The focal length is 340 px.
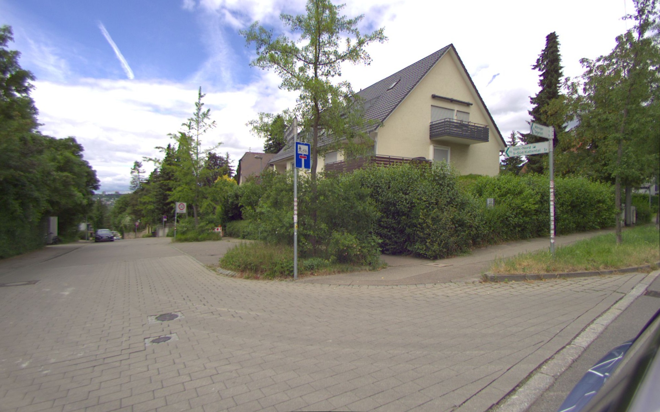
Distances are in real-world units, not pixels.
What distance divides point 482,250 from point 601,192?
495 inches

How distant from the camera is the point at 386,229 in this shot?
12.2m

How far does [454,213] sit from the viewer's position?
1039 centimetres

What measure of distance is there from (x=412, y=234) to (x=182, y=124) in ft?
81.7

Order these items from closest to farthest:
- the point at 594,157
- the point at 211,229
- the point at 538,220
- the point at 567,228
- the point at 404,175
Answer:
1. the point at 404,175
2. the point at 538,220
3. the point at 567,228
4. the point at 594,157
5. the point at 211,229

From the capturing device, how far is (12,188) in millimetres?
15194

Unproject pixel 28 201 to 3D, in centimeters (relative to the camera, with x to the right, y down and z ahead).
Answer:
(-1479, -5, 1698)

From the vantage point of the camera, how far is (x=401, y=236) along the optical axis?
1171 cm

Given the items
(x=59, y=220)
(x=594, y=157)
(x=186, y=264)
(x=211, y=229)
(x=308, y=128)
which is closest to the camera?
(x=308, y=128)

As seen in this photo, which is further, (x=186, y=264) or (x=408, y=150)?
(x=408, y=150)

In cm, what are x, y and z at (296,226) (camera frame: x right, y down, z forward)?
(-81, 65, 940)

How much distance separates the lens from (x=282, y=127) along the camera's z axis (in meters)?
10.9

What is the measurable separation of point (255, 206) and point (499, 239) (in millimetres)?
8851

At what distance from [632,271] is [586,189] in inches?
451

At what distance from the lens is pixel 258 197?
10.8 metres

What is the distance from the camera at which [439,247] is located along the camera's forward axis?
10124 mm

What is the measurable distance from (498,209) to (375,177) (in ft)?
15.1

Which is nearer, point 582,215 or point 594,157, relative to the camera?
point 582,215

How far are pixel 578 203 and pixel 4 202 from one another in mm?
26202

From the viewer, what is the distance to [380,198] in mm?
12018

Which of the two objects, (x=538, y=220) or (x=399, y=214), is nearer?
(x=399, y=214)

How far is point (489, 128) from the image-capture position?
24.0m

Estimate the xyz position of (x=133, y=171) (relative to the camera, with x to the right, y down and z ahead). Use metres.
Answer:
(-42.82, -6.47, 76.15)
